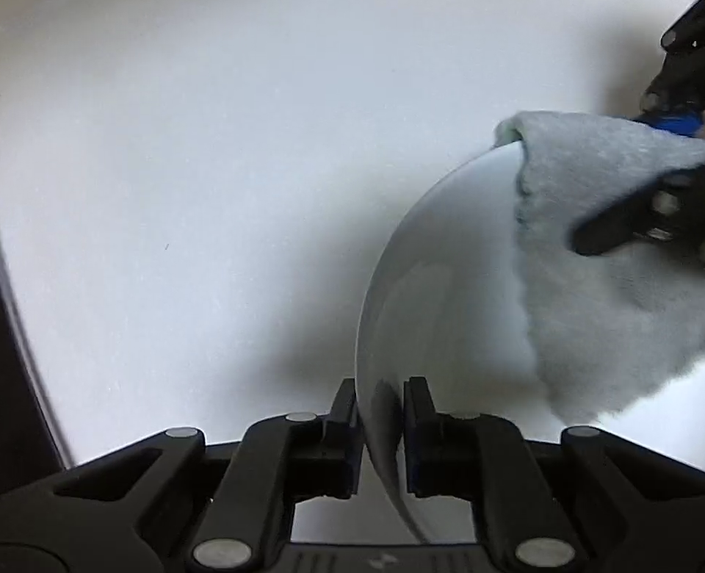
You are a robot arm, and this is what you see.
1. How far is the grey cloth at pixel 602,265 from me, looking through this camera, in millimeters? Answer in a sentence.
Looking through the camera, the grey cloth at pixel 602,265 is about 175 millimeters away.
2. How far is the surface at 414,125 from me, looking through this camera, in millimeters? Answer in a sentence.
Looking through the camera, the surface at 414,125 is about 286 millimeters away.
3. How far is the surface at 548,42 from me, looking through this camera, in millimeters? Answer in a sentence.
Looking through the camera, the surface at 548,42 is about 313 millimeters away.
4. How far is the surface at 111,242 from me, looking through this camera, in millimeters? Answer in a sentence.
Looking through the camera, the surface at 111,242 is about 268 millimeters away.
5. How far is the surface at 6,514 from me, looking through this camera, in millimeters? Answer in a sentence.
Looking through the camera, the surface at 6,514 is about 64 millimeters away.
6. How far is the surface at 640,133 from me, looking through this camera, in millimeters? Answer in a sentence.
Looking through the camera, the surface at 640,133 is about 159 millimeters away.
